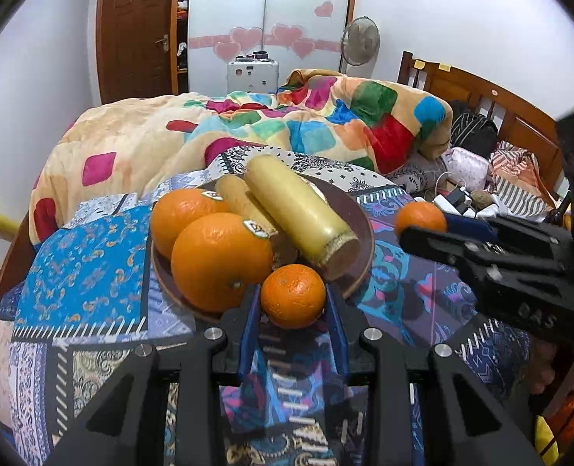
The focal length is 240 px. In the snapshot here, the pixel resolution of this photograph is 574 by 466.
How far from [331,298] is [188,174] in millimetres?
375

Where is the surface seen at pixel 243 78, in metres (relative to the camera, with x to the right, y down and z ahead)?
(-0.312, -1.064, 1.377)

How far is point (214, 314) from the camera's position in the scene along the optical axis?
0.455 feet

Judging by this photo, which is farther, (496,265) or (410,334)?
(410,334)

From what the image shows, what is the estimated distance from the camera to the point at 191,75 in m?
1.495

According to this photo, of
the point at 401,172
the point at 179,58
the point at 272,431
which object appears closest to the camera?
the point at 272,431

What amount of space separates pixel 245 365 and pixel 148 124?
2.168ft

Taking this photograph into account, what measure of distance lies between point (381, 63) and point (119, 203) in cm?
196.8

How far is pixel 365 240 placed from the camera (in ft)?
0.634

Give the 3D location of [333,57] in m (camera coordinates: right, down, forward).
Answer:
(0.416, -1.611, 1.717)

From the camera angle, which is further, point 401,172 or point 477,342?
point 401,172

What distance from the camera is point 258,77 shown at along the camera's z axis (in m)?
1.389

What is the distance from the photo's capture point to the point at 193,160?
0.400 metres

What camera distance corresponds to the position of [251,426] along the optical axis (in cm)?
10.2

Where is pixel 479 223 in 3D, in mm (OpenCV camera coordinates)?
(132, -6, 123)

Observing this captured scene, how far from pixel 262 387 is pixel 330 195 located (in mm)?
193

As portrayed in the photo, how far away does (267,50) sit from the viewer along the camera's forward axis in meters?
1.541

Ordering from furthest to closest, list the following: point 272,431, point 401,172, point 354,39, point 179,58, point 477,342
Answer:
1. point 179,58
2. point 354,39
3. point 401,172
4. point 477,342
5. point 272,431

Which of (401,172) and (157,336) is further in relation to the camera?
(401,172)

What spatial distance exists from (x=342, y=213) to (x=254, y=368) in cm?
16.1

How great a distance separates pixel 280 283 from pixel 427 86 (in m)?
1.643

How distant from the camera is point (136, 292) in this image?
16.7 cm

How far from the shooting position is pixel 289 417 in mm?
108
